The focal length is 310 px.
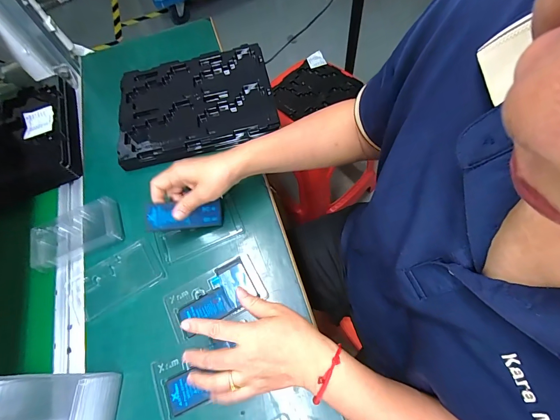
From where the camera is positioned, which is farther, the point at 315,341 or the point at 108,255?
the point at 108,255

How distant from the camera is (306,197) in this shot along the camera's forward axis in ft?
3.597

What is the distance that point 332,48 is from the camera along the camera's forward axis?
1.084 m

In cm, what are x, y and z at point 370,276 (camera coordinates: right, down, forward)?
(10.5, 7.7, 36.0)

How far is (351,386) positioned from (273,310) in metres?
0.107

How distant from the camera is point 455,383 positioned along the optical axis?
0.773 feet

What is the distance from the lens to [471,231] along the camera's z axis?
0.200 metres

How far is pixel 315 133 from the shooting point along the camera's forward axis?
0.424 metres

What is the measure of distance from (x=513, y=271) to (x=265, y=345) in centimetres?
22.6

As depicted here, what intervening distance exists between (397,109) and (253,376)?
0.296 m

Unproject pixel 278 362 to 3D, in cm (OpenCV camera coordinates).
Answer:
(-0.1, 15.6, 31.6)

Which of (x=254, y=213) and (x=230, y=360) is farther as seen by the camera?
(x=254, y=213)

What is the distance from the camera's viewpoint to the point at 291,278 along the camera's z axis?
1.386 ft

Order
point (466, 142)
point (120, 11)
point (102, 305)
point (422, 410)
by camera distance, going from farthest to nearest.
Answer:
point (120, 11) → point (102, 305) → point (422, 410) → point (466, 142)

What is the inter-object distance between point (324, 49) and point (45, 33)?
31.83 inches

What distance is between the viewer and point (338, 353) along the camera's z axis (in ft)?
1.049

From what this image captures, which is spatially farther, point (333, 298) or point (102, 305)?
point (333, 298)

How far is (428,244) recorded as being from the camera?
0.812ft

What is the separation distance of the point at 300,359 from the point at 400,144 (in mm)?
230

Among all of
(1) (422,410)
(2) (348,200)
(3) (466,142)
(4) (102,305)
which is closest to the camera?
(3) (466,142)

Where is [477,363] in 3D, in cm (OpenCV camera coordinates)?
(13.7, 10.7, 21.6)

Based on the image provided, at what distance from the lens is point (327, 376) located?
30.8 cm

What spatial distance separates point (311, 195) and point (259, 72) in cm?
55.8
